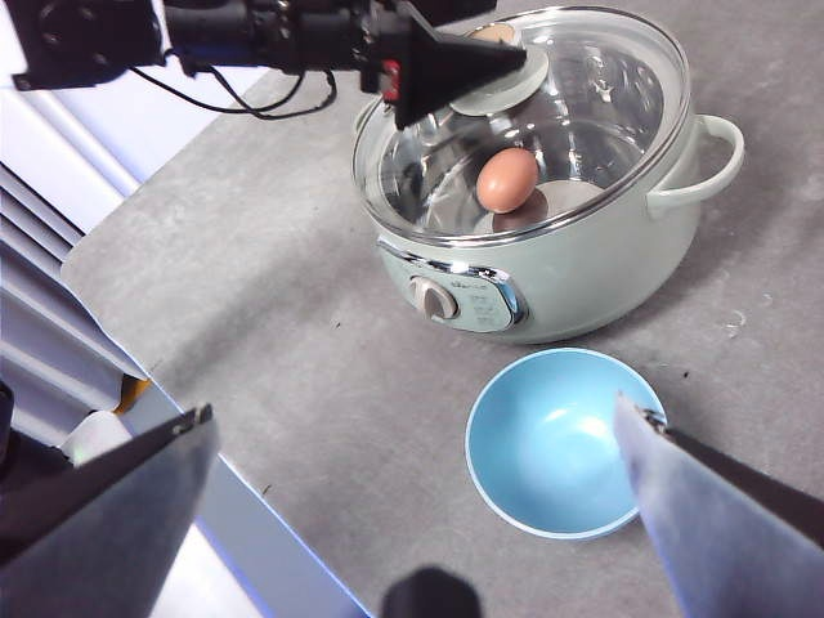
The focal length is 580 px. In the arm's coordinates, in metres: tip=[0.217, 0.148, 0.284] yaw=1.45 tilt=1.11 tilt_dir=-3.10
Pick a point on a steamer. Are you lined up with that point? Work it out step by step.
Steamer: at (580, 282)
Spot straight below the gripper: below the picture
Offset right in the picture: about 0.051 m
Offset up in the picture: about 0.186 m
Picture right, in the arm's axes = (cos(yaw), sin(yaw)) = (cos(1.45), sin(1.45)) = (0.121, 0.993)
Picture up, in the arm's axes = (-sin(yaw), cos(yaw)) = (-0.993, 0.121)
Move = offset right * picture right + offset up * picture up = 0.051 * (0.121, 0.993) + 0.186 * (-0.993, 0.121) = (-0.179, 0.073) m
Goal = tip + move = (0.217, 0.148) + (-0.179, 0.073) = (0.038, 0.221) m
Length of the move = sqrt((-0.179)^2 + 0.073^2) = 0.193 m
Lined up (within 0.02 m)? 0.193 >= 0.02, so no
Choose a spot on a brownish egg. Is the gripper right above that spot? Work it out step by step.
Brownish egg: at (507, 179)
Spot straight below the gripper: below the picture
Offset right in the picture: about 0.016 m
Offset up in the picture: about 0.302 m
Picture right, in the arm's axes = (cos(yaw), sin(yaw)) = (cos(1.45), sin(1.45)) = (0.121, 0.993)
Picture up, in the arm's axes = (-sin(yaw), cos(yaw)) = (-0.993, 0.121)
Move = offset right * picture right + offset up * picture up = 0.016 * (0.121, 0.993) + 0.302 * (-0.993, 0.121) = (-0.298, 0.052) m
Goal = tip + move = (0.217, 0.148) + (-0.298, 0.052) = (-0.081, 0.200) m
Length of the move = sqrt((-0.298)^2 + 0.052^2) = 0.303 m
Lined up (within 0.02 m)? 0.303 >= 0.02, so no
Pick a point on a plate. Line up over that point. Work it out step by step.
Plate: at (549, 446)
Spot straight below the gripper: below the picture
Offset right in the picture: about 0.010 m
Offset up in the picture: about 0.117 m
Picture right, in the arm's axes = (cos(yaw), sin(yaw)) = (cos(1.45), sin(1.45)) = (0.121, 0.993)
Picture up, in the arm's axes = (-sin(yaw), cos(yaw)) = (-0.993, 0.121)
Move = offset right * picture right + offset up * picture up = 0.010 * (0.121, 0.993) + 0.117 * (-0.993, 0.121) = (-0.115, 0.024) m
Goal = tip + move = (0.217, 0.148) + (-0.115, 0.024) = (0.102, 0.172) m
Length of the move = sqrt((-0.115)^2 + 0.024^2) = 0.117 m
Already lined up (within 0.02 m)? 0.117 >= 0.02, so no
